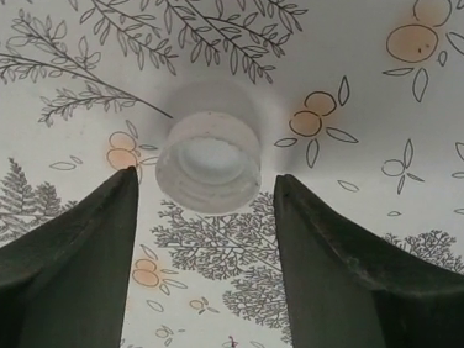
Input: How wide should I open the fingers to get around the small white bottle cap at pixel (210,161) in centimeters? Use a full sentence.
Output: A grasp on the small white bottle cap at pixel (210,161) requires a jaw opening of about 3.1 cm.
